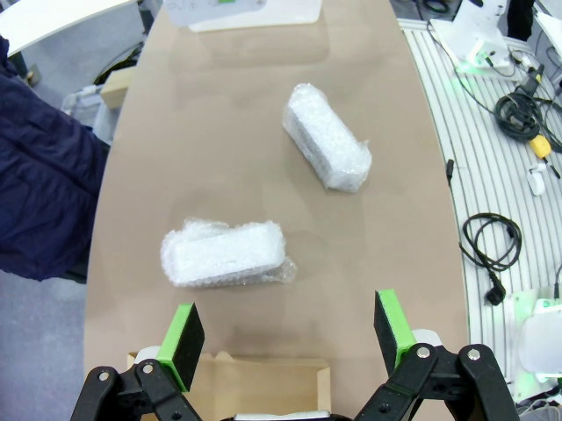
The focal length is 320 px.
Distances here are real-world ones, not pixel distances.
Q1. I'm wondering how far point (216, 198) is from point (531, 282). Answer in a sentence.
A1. Point (531, 282) and point (216, 198) are 0.671 m apart.

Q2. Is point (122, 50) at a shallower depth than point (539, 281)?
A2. No.

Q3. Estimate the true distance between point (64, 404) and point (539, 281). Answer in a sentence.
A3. The 3D distance between point (64, 404) and point (539, 281) comes to 2.076 m.

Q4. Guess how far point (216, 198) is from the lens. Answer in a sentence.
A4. The scene depth at point (216, 198) is 0.490 m.

